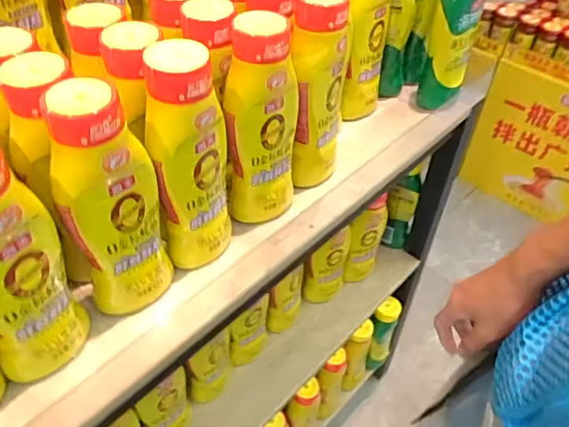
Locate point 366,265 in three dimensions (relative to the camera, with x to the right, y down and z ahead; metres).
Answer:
(0.153, 0.098, 0.943)

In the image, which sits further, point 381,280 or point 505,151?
point 505,151

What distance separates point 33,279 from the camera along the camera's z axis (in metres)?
0.37

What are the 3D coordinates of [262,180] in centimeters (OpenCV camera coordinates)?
(-2.4, -3.5, 53.0)

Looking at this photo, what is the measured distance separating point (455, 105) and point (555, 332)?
461 mm

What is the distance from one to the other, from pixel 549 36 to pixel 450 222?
2.174 ft

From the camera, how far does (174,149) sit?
413mm

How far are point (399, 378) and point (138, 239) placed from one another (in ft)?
3.56

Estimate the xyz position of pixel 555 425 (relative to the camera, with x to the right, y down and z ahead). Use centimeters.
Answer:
(17.3, 13.6, 32.2)

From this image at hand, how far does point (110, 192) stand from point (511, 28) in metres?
1.53

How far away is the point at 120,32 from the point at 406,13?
41.0 centimetres

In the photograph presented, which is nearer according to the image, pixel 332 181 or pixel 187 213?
pixel 187 213

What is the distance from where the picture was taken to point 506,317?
0.46 meters

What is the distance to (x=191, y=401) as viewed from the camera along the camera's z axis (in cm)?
76.1

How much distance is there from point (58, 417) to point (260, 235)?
0.850ft

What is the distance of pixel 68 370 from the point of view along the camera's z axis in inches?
17.33

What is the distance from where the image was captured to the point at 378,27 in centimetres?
64.4

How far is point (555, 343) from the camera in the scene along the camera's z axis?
372 millimetres

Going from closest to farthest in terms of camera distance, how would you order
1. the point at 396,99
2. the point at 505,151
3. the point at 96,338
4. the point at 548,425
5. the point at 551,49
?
the point at 548,425
the point at 96,338
the point at 396,99
the point at 551,49
the point at 505,151

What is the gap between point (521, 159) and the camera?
5.566 ft

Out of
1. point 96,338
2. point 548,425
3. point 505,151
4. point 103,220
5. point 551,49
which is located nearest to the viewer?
point 548,425

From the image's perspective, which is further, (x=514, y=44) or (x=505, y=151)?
(x=505, y=151)

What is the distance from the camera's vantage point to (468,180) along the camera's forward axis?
6.225 ft
